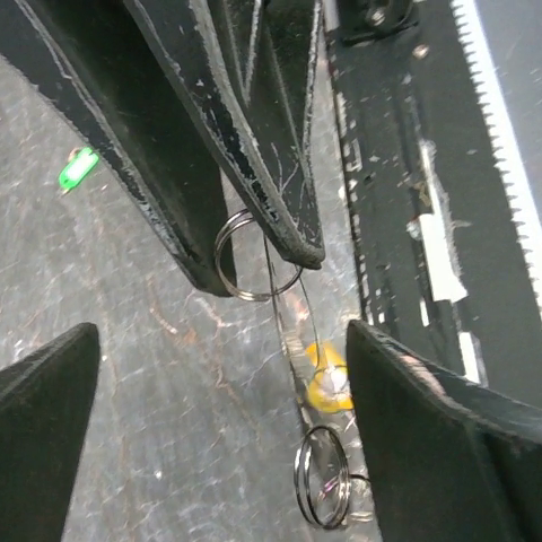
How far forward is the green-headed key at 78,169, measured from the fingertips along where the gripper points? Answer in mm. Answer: about 310 mm
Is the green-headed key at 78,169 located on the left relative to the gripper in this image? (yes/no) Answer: yes
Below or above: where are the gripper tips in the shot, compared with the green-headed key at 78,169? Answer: below
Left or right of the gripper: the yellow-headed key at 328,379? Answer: right
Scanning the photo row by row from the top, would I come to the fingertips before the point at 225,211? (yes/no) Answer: no
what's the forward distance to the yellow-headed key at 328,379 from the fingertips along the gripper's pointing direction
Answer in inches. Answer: about 3.3 in
